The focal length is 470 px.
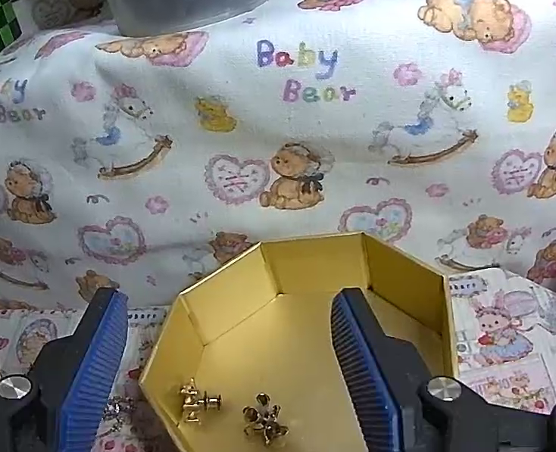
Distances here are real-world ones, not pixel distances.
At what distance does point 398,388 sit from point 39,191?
0.632 feet

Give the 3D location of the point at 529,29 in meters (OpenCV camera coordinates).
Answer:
(0.105, -0.077, 0.158)

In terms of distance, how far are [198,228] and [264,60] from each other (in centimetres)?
9.1

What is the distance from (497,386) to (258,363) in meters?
0.113

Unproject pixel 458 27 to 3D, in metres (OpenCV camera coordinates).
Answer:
(0.072, -0.074, 0.159)

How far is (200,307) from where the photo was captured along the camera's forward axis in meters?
0.218

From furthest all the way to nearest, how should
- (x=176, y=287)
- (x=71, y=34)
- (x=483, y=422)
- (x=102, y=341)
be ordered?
(x=176, y=287) → (x=71, y=34) → (x=102, y=341) → (x=483, y=422)

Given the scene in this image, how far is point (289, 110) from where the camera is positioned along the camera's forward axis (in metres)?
0.181

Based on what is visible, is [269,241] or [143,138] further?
[269,241]

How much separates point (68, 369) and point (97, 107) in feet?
0.437

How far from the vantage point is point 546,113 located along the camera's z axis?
183 millimetres

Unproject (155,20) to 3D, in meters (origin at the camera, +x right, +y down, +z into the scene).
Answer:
(-0.051, -0.086, 0.177)

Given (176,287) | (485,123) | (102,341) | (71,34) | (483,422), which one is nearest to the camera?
(483,422)

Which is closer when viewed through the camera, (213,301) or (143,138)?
(143,138)

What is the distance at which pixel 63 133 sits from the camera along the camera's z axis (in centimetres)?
18.9

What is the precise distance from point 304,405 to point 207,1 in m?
0.176

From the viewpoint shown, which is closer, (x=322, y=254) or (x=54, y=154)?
(x=54, y=154)

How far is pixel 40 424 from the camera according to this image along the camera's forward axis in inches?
2.75

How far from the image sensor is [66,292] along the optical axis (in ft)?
0.849

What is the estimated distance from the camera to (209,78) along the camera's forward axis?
0.563 feet

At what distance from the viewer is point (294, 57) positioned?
16.6 centimetres

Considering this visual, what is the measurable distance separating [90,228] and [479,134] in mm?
189

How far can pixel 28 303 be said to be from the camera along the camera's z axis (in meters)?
0.270
